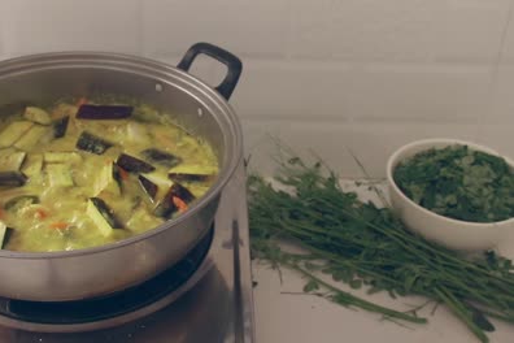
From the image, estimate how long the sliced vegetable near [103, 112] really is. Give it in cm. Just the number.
5.3

